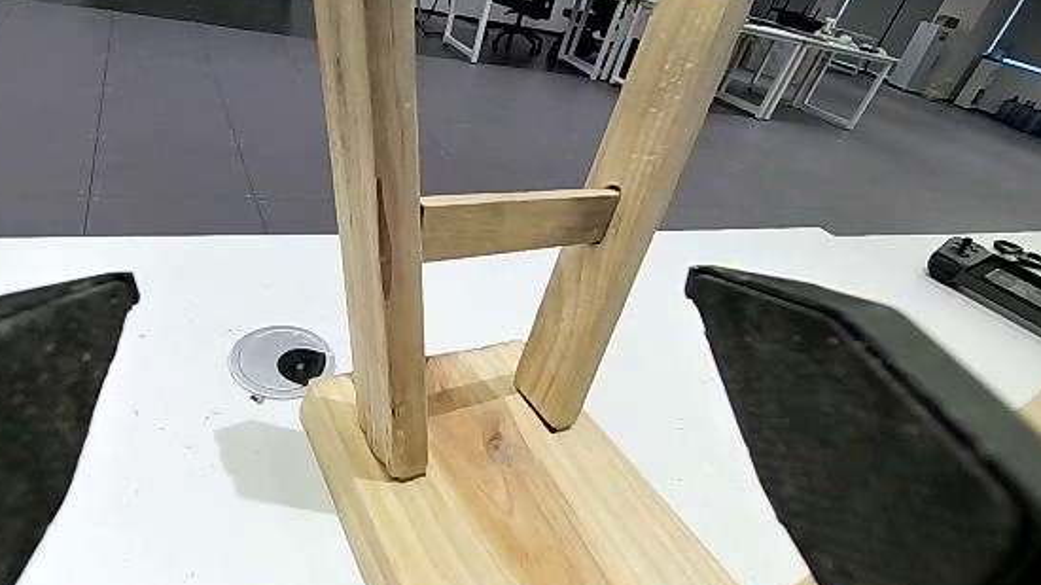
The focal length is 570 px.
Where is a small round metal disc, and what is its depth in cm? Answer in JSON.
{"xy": [269, 354], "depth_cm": 32.7}
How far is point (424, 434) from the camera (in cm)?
24.3
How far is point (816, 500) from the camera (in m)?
0.07
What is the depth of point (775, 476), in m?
0.08
